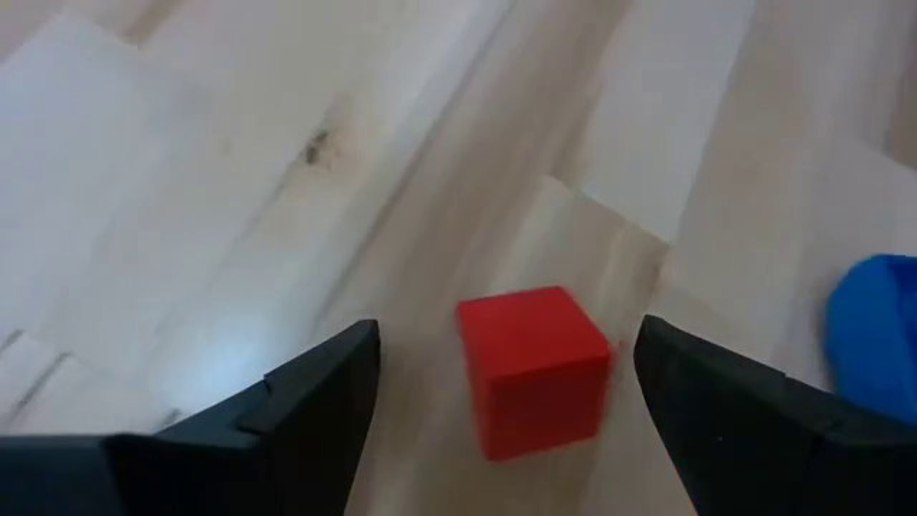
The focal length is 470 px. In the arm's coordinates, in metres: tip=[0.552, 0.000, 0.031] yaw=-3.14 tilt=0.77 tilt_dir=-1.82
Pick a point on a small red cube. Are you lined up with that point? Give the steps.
Small red cube: pixel (533, 369)
Going straight down, the gripper lands at: (505, 343)
Offset right in the image ≈ 0.001 m
Offset up in the image ≈ -0.009 m
Image right, in the arm's axes = (cos(yaw), sin(yaw)) = (cos(-3.14), sin(-3.14)) = (-1.000, -0.002)
Image up, in the arm's axes = (-sin(yaw), cos(yaw)) = (0.002, -1.000)
Move = offset right × image right + offset up × image up = 0.001 × (-1.000, -0.002) + (-0.009) × (0.002, -1.000) = (-0.001, 0.009) m
Goal = tip + move = (0.552, 0.000) + (-0.001, 0.009) = (0.551, 0.009) m
Distance to move = √((-0.001)² + 0.009²) = 0.009 m
Lined up (within 0.02 m)? 0.009 < 0.02, so yes
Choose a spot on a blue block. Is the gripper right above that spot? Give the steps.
Blue block: pixel (876, 337)
Going straight down, the gripper lands at: (505, 343)
Offset right in the image ≈ 0.103 m
Offset up in the image ≈ 0.004 m
Image right, in the arm's axes = (cos(yaw), sin(yaw)) = (cos(-3.14), sin(-3.14)) = (-1.000, -0.002)
Image up, in the arm's axes = (-sin(yaw), cos(yaw)) = (0.002, -1.000)
Move = offset right × image right + offset up × image up = 0.103 × (-1.000, -0.002) + 0.004 × (0.002, -1.000) = (-0.103, -0.004) m
Goal = tip + move = (0.552, 0.000) + (-0.103, -0.004) = (0.449, -0.004) m
Distance to move = √((-0.103)² + (-0.004)²) = 0.103 m
Lined up (within 0.02 m)? 0.103 ≥ 0.02, so no
